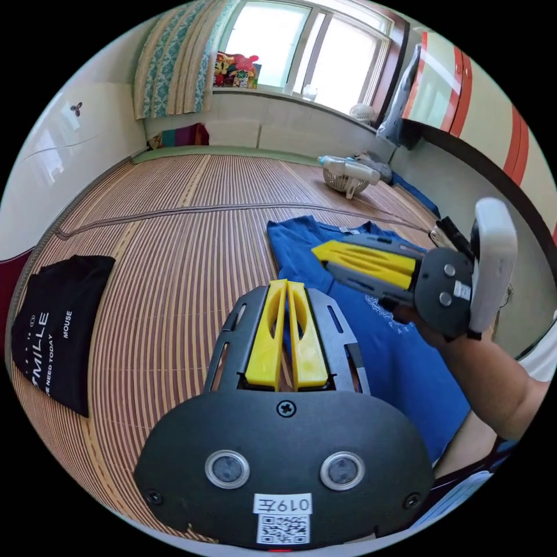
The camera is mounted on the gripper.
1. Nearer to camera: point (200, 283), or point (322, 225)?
The nearer one is point (200, 283).
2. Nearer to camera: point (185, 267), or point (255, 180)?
The nearer one is point (185, 267).
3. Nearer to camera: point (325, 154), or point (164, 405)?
The nearer one is point (164, 405).
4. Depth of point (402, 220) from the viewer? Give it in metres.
It's about 0.845 m away.
